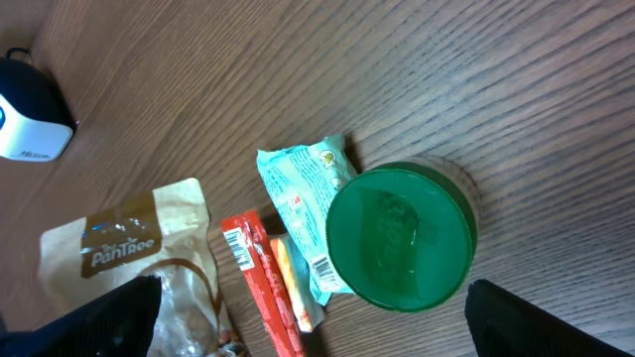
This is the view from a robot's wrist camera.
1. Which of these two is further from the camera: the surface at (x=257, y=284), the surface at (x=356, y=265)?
surface at (x=257, y=284)
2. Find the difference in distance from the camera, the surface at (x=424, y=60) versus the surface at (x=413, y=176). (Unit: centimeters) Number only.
7.2
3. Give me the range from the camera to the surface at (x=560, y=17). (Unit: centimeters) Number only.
17.0
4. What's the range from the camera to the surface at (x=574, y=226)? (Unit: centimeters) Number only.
17.6
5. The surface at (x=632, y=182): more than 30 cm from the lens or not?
Nope
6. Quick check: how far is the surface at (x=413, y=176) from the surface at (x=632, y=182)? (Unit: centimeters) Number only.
12.5
